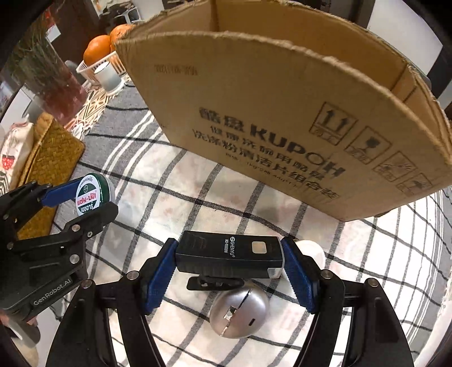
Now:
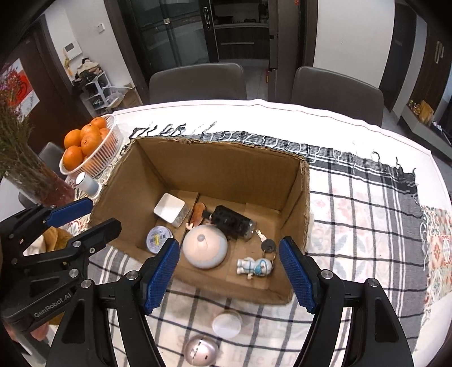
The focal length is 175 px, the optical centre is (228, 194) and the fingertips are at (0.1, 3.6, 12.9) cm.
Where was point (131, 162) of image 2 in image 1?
[198, 14]
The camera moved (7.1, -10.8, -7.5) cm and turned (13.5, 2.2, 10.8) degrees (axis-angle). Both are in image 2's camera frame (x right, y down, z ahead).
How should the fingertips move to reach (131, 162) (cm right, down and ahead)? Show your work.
Same point in image 1: (198, 14)
Lens distortion: too large to triangulate
Estimated depth: about 21.9 cm
Right of the camera: about -13.9 cm
Down from the camera: about -4.5 cm
From the fingertips = (right, down, depth) - fingertips = (-13.9, -4.5, 21.9) - (0.1, 3.6, 12.9) = (-14.0, -8.1, 9.0) cm
Would closing now pinch that exact spot? no
